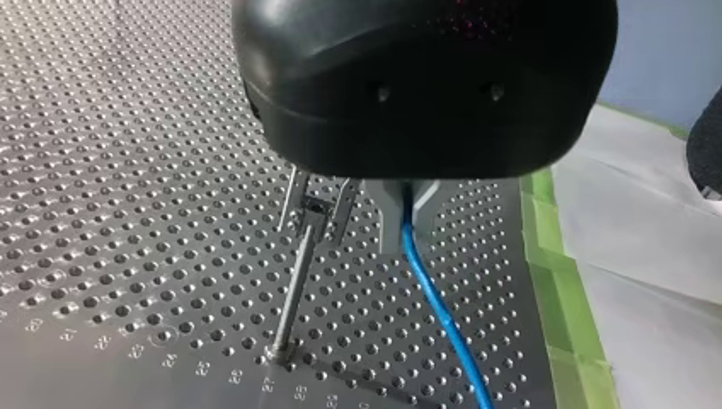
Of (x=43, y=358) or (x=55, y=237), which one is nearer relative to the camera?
(x=43, y=358)

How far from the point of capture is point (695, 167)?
785 mm

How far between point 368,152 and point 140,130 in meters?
0.43

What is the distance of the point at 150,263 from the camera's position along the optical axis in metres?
0.36

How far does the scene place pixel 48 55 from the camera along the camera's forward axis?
0.51 m

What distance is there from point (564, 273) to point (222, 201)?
1.017 feet

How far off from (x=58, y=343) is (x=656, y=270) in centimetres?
52.6

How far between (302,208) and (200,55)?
42.1 centimetres

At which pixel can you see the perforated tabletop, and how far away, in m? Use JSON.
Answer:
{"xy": [128, 212], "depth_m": 0.388}

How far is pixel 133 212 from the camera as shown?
15.33 inches

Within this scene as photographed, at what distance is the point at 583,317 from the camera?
0.44 m

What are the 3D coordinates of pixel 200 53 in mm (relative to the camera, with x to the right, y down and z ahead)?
(-193, -193, 601)

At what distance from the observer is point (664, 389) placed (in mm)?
402

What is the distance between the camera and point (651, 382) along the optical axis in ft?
1.32

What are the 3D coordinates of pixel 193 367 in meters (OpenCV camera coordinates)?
(-0.103, 0.087, 0.309)

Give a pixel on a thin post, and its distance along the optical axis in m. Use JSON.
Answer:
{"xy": [290, 299], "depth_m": 0.296}

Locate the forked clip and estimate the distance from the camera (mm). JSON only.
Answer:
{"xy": [315, 208], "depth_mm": 255}

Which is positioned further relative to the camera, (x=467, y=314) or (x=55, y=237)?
(x=467, y=314)

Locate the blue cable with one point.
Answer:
(435,307)

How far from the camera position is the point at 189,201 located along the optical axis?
0.41 m

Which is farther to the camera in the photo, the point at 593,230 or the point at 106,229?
the point at 593,230
